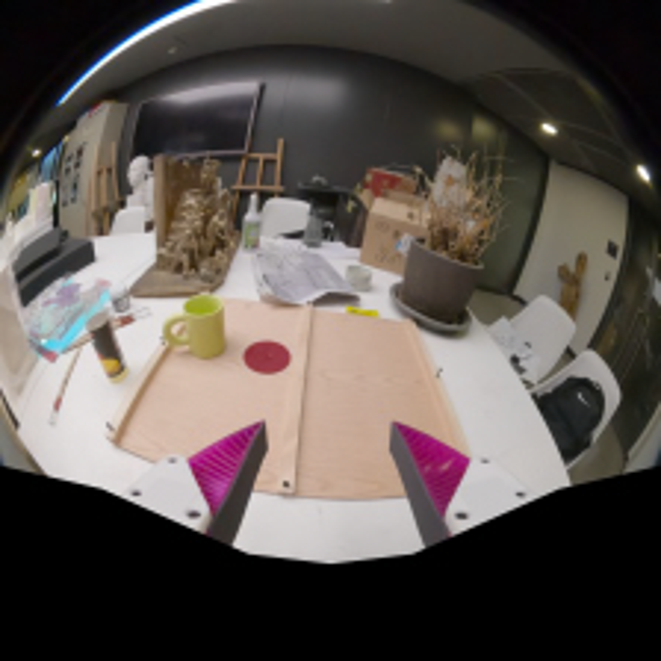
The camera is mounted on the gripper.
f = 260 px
The range from the camera to the dark pot at 441,278 is 61.0 cm.
The depth of the tan placemat at 296,399 is 39.2 cm.
Along the viewing axis, the wooden decoration at 196,225 lies beyond the white table at 326,509 by 31.5 cm.
The dark red round coaster at 267,358 is at a depth of 47.7 cm.
The yellow-green mug at 199,326 appears at a camera distance of 40.0 cm.
The vector from the yellow-green mug at 199,326 to the tan placemat at 296,399 has a length of 20.7 cm.
The distance from the camera to pixel 187,308 is 42.4 cm.
